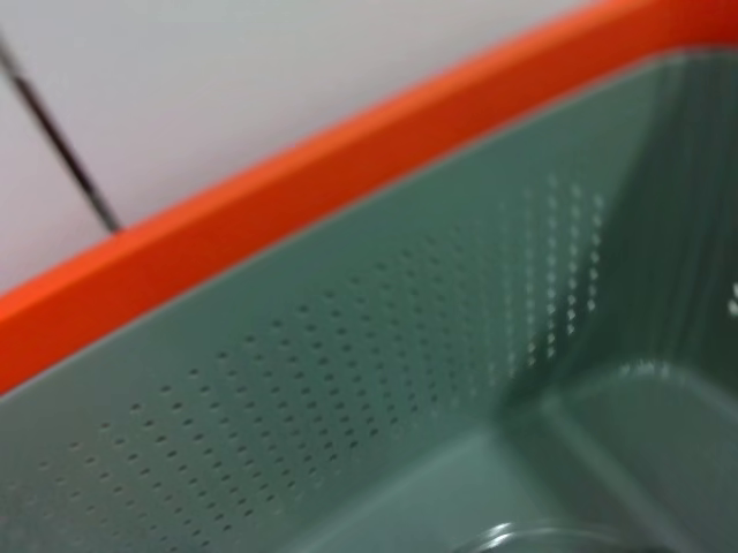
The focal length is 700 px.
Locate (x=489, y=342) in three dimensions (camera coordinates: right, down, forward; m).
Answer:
(0.055, 0.027, 0.302)

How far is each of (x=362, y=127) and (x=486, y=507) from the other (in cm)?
19.9

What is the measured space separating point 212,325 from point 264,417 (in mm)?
54

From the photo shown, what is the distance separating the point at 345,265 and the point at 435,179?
0.134ft

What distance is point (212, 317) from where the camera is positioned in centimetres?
21.5

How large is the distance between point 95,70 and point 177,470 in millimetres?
138

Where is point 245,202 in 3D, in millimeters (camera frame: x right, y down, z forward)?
(-33, -23, 201)

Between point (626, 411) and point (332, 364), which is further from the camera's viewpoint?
point (626, 411)

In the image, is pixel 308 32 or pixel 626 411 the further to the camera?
pixel 626 411

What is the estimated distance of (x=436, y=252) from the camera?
249 mm

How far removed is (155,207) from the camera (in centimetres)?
21.4

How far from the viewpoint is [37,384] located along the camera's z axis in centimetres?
19.6

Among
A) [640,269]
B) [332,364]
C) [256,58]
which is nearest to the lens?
[256,58]

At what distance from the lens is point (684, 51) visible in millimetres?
238

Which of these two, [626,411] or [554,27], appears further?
[626,411]

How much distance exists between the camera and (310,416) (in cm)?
27.1

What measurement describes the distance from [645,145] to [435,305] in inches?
3.80

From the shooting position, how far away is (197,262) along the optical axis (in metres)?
0.203

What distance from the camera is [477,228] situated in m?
0.251

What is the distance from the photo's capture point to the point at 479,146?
8.99 inches

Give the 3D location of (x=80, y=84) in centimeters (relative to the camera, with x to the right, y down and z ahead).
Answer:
(-7.2, -5.0, 18.0)

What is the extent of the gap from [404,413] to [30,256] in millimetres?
165

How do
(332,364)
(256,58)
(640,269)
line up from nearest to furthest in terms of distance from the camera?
(256,58) → (332,364) → (640,269)
